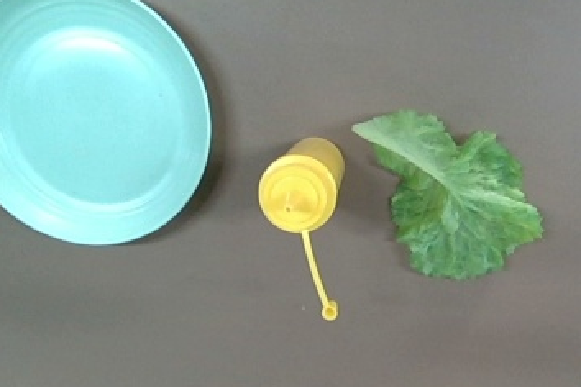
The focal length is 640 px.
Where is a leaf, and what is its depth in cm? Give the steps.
Location: (460, 212)
Opposite edges: (423, 115), (486, 271)
Size in the image = √((486 − 423)² + (271 − 115)²) = 168 px
Real size ≈ 14.0 cm
Depth = focal length × real size ÷ size in the image = 640 × 14.0 ÷ 168 = 53.3 cm
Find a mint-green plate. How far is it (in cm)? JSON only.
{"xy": [77, 97], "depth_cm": 49.9}
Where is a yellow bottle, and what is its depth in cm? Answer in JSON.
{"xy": [301, 184], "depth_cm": 37.1}
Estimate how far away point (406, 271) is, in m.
0.544
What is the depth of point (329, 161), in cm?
42.6
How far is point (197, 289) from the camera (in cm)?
55.1
